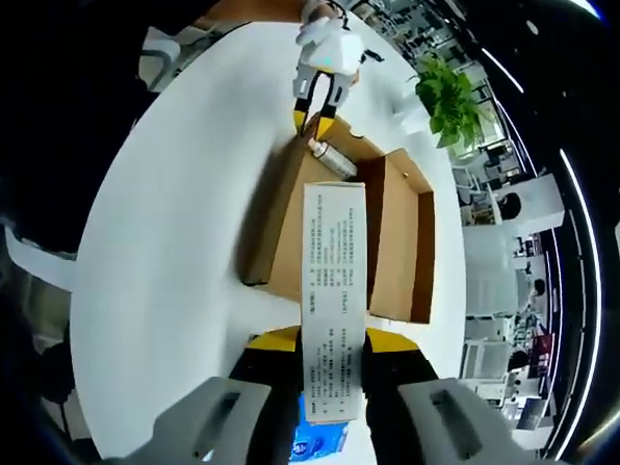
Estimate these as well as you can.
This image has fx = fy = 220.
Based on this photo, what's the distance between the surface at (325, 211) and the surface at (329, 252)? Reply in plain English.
The distance from the surface at (325, 211) to the surface at (329, 252) is 1.8 cm.
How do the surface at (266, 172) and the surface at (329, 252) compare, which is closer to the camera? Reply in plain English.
Of the surface at (266, 172) and the surface at (329, 252), nearest the camera position is the surface at (329, 252).
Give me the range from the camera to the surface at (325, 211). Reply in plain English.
Looking through the camera, the surface at (325, 211) is about 9.6 cm away.
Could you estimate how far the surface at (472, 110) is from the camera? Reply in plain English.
In this image, the depth of the surface at (472, 110) is roughly 49.6 cm.
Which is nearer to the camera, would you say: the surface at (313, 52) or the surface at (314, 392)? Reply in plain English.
In this photo, of the surface at (313, 52) and the surface at (314, 392), the one closer to the camera is the surface at (314, 392).
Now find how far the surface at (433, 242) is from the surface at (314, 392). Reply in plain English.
From the surface at (314, 392) to the surface at (433, 242) it is 41.2 cm.
